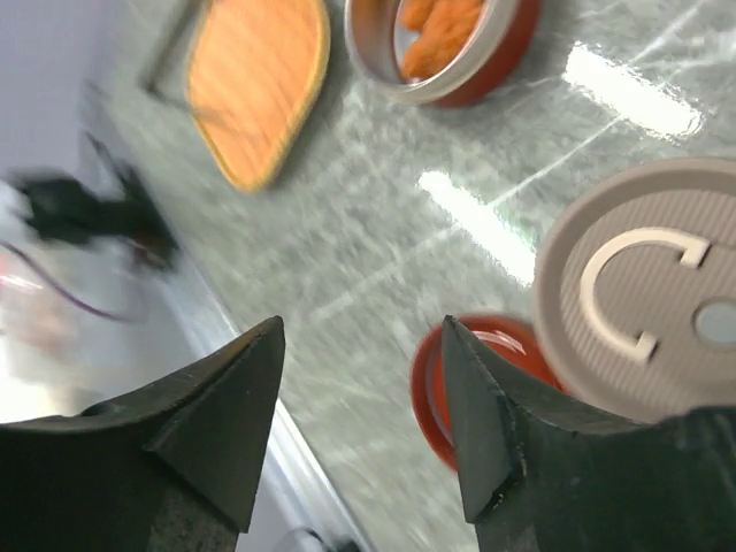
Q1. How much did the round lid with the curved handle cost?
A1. The photo doesn't show what the lid cost, so I can't tell.

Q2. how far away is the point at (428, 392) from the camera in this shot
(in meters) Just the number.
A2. 0.332

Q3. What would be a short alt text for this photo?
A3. Robot gripper above a countertop with kitchen items

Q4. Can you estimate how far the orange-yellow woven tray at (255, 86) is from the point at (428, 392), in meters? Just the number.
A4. 0.336

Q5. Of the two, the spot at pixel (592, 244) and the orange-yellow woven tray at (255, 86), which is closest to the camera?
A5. spot at pixel (592, 244)

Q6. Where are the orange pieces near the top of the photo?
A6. They are inside a round container with a pale rim.

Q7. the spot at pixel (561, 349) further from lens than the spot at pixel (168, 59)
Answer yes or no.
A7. no

